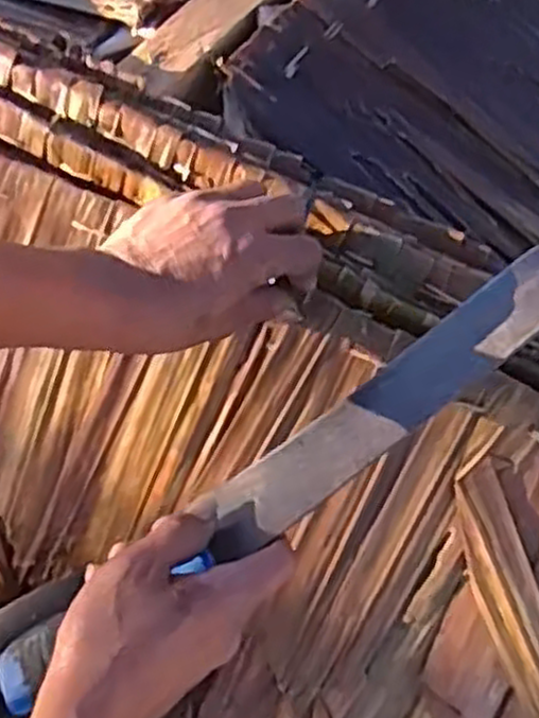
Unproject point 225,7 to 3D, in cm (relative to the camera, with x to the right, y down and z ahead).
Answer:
(-3.2, -26.0, 58.3)

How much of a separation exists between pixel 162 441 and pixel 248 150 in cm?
19.6

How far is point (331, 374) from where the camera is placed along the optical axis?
1.647ft

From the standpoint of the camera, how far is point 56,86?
508 mm

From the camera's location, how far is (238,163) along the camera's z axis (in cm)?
50.3

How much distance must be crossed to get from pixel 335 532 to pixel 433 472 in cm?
7.2

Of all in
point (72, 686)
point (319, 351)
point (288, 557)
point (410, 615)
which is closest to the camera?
point (72, 686)

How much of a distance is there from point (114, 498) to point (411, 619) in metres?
0.208

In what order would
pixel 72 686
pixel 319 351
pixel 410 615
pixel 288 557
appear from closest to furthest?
pixel 72 686
pixel 288 557
pixel 319 351
pixel 410 615

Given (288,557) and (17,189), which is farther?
(17,189)

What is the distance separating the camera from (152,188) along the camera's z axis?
50.1 cm

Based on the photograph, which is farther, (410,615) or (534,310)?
(410,615)

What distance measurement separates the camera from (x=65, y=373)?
0.534m

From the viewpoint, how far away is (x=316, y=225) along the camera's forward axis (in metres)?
0.501

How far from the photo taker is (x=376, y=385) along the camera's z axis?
0.456m

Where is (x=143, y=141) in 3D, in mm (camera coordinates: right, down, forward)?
(-80, -138, 506)

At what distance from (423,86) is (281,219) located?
261 mm

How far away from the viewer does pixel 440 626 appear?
555 millimetres

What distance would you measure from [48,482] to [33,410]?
53 millimetres

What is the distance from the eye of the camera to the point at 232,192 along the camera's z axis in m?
0.436

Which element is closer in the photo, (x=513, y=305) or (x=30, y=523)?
(x=513, y=305)

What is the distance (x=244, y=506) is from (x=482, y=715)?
249mm

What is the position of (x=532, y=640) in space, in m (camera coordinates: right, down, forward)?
(0.163, 0.173, 0.542)
